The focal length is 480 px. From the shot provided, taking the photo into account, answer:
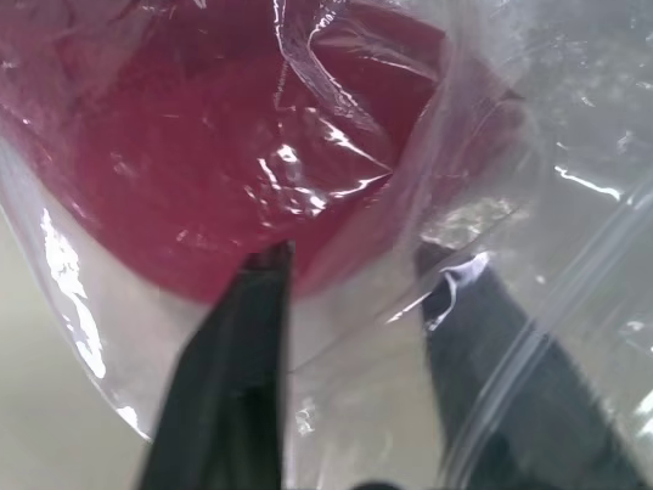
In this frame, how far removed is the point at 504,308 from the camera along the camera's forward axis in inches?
3.01

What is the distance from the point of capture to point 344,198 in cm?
12.7

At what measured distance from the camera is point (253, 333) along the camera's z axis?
0.072 m

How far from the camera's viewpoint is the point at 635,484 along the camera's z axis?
0.058 metres

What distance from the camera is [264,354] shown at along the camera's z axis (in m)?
0.069

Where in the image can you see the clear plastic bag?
(557, 124)

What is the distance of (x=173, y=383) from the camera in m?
0.069

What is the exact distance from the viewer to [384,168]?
128 mm

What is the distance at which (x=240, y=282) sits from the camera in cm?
8.4
